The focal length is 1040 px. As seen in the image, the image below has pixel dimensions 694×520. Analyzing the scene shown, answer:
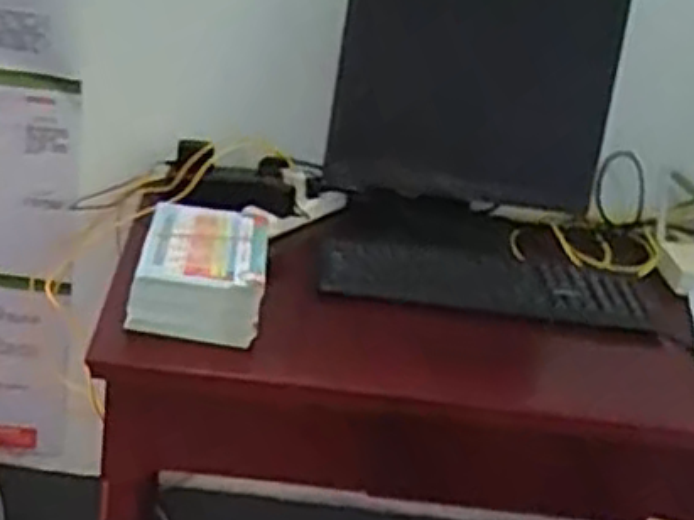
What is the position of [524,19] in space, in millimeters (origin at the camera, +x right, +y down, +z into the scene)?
(226, -309, 1359)

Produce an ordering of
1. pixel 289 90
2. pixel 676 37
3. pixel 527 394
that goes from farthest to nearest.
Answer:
pixel 289 90, pixel 676 37, pixel 527 394

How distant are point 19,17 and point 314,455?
740 mm

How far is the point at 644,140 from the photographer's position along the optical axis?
4.996ft

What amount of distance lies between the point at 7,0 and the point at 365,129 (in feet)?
1.710

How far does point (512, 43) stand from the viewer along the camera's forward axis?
1.373m

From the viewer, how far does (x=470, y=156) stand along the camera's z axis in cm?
147.1

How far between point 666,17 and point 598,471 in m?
0.627

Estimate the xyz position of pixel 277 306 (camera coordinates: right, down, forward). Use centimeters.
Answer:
(-8.2, 5.5, 122.2)

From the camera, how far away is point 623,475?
1.171m

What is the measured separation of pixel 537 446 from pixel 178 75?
0.793 metres

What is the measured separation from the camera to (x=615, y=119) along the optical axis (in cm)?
148.7

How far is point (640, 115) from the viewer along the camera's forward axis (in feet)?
4.915

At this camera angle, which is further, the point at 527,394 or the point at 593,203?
the point at 593,203

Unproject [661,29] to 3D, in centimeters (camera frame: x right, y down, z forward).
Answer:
(41.7, -30.8, 143.4)

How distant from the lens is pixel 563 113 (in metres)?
1.448

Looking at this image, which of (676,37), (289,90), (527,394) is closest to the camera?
(527,394)

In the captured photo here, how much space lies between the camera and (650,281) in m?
1.431

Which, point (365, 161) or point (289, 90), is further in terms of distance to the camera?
point (289, 90)

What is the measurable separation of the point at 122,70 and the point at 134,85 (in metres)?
0.038

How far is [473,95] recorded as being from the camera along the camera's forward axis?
4.646 feet

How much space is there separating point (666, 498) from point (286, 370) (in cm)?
44.6
